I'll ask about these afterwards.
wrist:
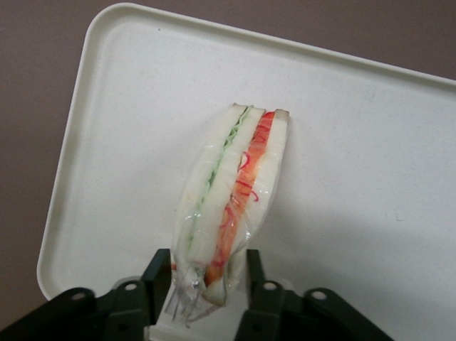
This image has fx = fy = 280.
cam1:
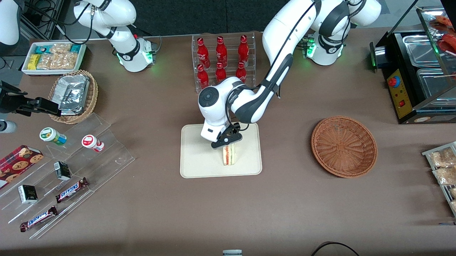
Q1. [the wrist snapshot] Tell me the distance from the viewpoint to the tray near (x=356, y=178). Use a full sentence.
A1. The distance between the camera and the tray near (x=356, y=178) comes out to 21.7cm.

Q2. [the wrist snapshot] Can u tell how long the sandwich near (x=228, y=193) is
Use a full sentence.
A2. The physical length of the sandwich near (x=228, y=193) comes to roughly 14.0cm.

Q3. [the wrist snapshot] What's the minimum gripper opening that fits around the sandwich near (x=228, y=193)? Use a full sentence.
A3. In reality, the sandwich near (x=228, y=193) is 4.6cm wide.

